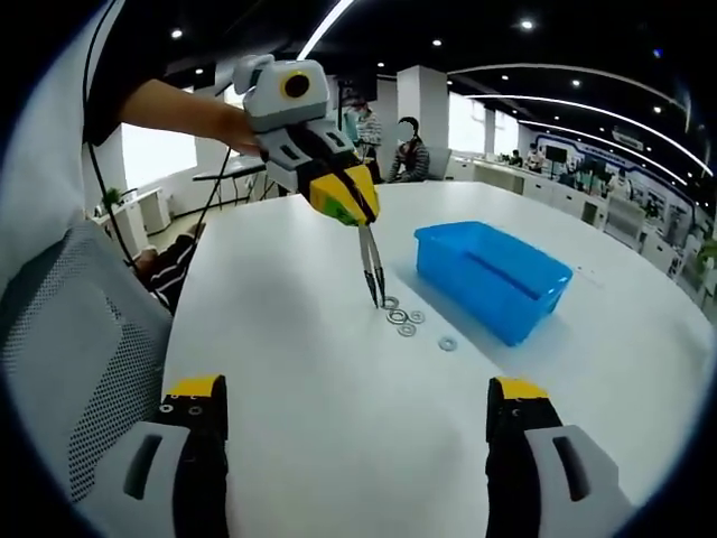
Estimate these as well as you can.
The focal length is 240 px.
[INFO] depth to the point at column 416, row 211: 517 mm
[INFO] estimated 3D distance, the point at column 300, row 420 to the point at column 545, row 182: 2801 mm
[INFO] 3D distance between the point at column 303, row 286 and the point at column 533, row 193: 2729 mm
[INFO] viewer distance to the point at column 492, row 425: 71 mm
[INFO] relative depth the point at column 545, row 182 wrt the point at column 303, row 286: 1522 mm
[INFO] the point at column 533, row 193 depth estimate: 1948 mm
